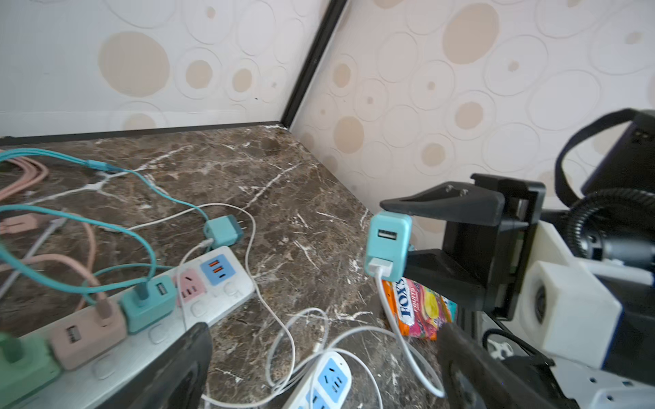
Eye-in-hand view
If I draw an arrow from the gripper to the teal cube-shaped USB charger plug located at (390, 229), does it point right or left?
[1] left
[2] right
2
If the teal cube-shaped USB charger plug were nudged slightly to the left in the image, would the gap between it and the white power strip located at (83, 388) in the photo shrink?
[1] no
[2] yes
2
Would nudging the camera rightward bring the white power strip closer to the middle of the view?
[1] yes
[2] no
2
